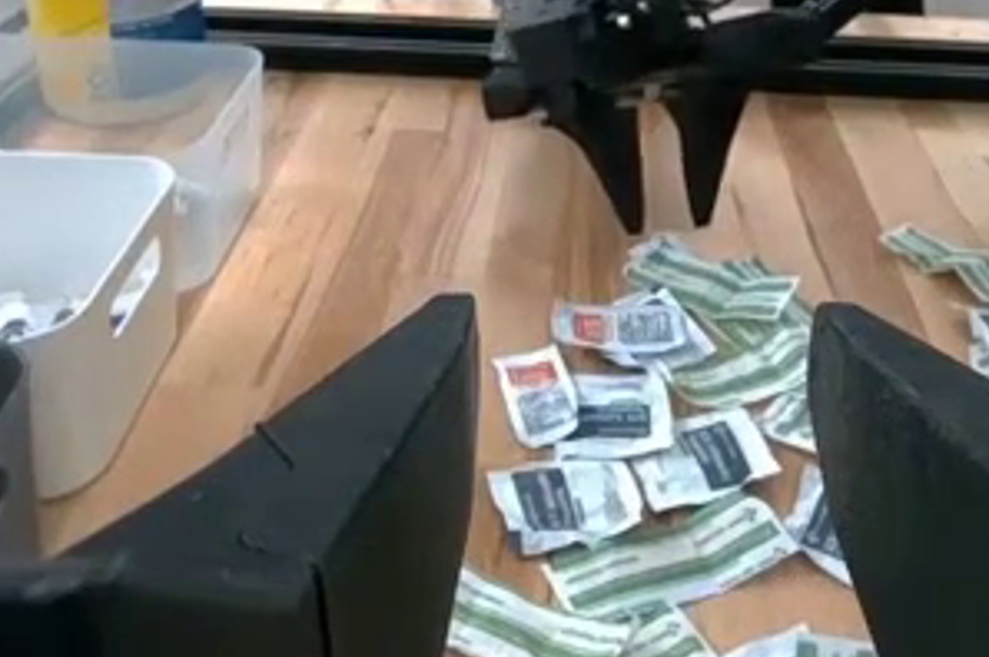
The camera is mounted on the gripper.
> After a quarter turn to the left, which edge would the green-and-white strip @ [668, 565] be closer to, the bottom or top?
top
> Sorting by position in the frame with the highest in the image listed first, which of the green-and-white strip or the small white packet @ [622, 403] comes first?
the small white packet
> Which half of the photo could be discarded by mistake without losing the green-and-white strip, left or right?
left
